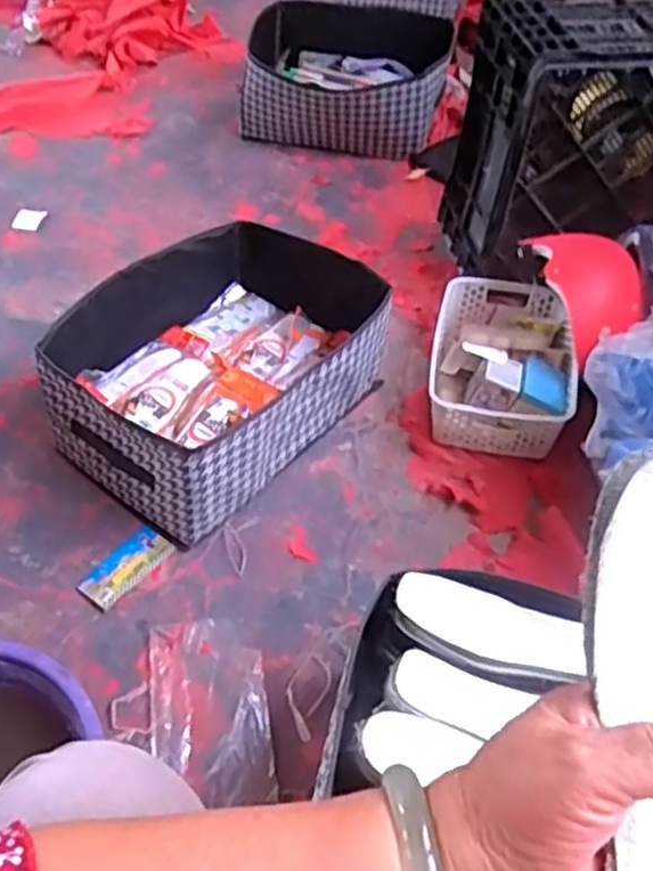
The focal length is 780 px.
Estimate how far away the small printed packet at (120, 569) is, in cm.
97.7
